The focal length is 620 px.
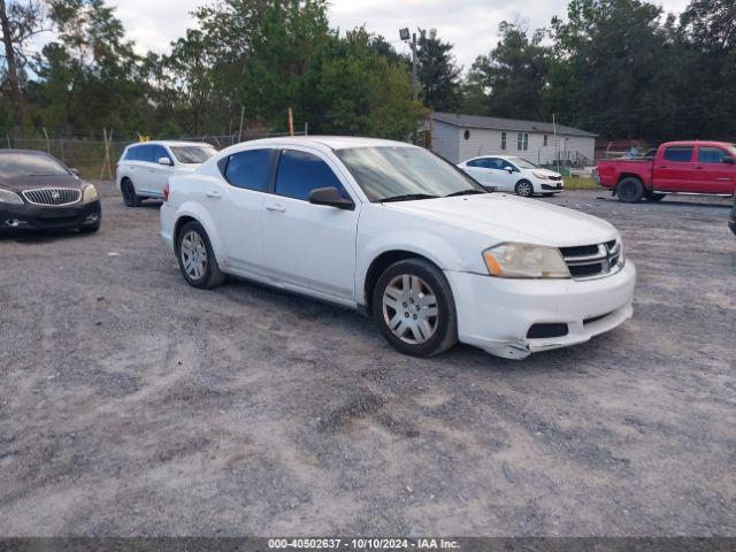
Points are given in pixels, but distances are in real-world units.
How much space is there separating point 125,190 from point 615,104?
48.6m

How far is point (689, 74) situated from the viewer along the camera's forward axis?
4931 centimetres

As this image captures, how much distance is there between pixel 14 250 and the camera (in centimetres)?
932

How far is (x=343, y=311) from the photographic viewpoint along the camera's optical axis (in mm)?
5883

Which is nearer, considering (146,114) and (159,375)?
(159,375)

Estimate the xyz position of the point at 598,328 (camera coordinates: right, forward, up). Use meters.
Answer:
(1.65, 4.43, -0.37)

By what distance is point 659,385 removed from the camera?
412cm

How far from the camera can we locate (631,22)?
172 ft

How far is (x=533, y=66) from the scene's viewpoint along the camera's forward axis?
67.1 m

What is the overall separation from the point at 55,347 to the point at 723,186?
53.4 feet

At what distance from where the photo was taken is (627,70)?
52.1 meters

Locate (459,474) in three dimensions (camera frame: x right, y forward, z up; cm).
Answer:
(45, 303, -97)

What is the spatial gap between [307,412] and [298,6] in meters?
43.3

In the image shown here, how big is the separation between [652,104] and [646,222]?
42952 millimetres

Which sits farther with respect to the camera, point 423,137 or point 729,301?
point 423,137

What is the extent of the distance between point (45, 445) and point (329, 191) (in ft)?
8.58

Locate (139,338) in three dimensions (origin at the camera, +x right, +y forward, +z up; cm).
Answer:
(-188, 509, -52)

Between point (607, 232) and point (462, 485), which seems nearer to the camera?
point (462, 485)

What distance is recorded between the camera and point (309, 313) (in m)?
5.81

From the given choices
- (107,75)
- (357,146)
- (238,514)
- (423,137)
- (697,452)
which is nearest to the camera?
(238,514)

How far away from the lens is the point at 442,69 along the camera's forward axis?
211 feet

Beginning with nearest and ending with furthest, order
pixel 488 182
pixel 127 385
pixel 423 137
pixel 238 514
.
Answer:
pixel 238 514, pixel 127 385, pixel 488 182, pixel 423 137

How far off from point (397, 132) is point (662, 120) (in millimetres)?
31229
